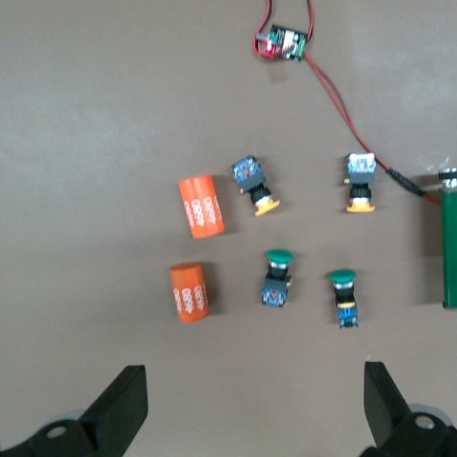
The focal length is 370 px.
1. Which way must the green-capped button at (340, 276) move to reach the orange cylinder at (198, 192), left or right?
left
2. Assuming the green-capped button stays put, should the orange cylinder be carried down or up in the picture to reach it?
down
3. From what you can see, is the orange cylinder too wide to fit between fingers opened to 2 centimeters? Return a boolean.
true
